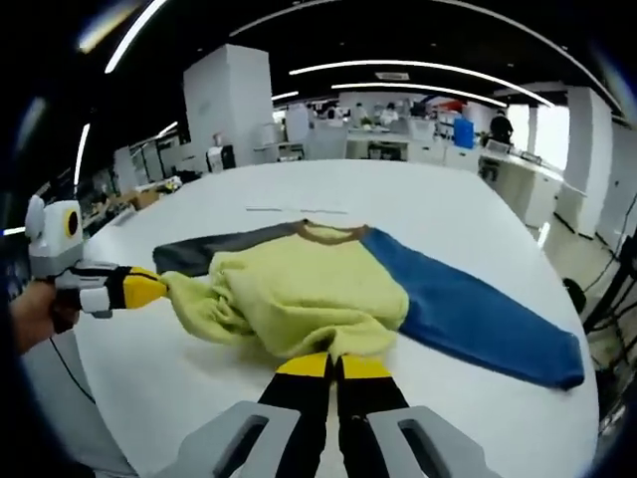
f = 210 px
how much farther the surface at (401, 182) is than the surface at (159, 350) - 41.4 cm
farthest of the blue sleeve at (467, 309) and the white table at (417, 189) - the white table
deeper of the surface at (396, 158) and the surface at (420, 319) - the surface at (396, 158)
camera-to-surface at (381, 144) distance - 379.1 cm
depth to the surface at (412, 93) - 446.7 cm
